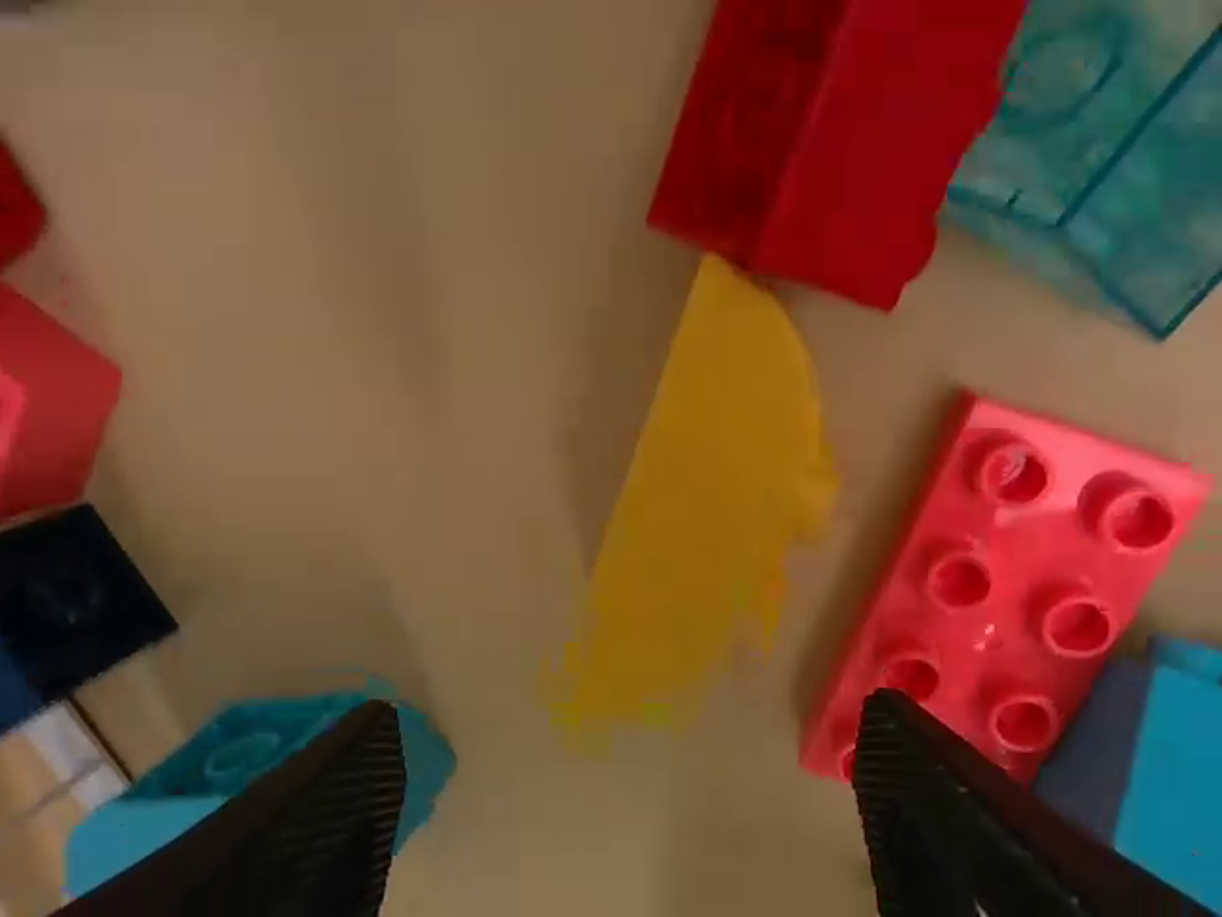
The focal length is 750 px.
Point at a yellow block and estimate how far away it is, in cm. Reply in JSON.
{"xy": [732, 476], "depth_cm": 9.5}
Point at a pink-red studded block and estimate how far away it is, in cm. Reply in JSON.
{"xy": [58, 383], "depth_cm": 13.1}
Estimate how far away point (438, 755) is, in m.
0.144
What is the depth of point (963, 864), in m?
0.067
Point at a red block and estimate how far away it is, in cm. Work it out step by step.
Pixel: (1045, 530)
Endpoints: (892, 565), (1099, 668)
Size in pixels = √((1099 − 892)² + (668 − 565)²) = 231 px
True size ≈ 3.2 cm
Depth = focal length × true size / size in pixels = 750 × 3.2 / 231 = 10.4 cm
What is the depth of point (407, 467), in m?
0.132
